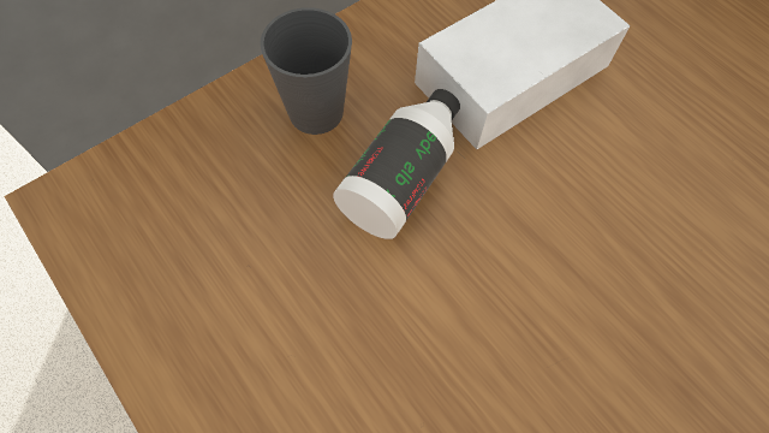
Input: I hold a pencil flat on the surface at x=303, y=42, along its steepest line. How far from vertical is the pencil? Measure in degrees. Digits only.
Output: 7
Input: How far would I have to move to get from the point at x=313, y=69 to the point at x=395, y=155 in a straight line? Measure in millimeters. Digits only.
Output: 146
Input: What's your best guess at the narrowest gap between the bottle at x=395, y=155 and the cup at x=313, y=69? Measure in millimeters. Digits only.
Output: 48
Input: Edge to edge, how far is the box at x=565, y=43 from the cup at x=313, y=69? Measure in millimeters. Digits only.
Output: 72
